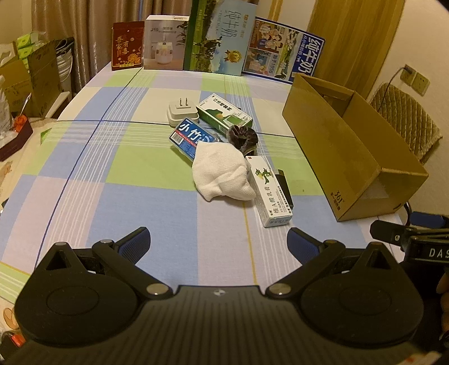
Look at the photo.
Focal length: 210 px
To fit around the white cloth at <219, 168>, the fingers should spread 8.1 cm.
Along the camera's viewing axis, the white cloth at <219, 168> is 29.0 cm out.
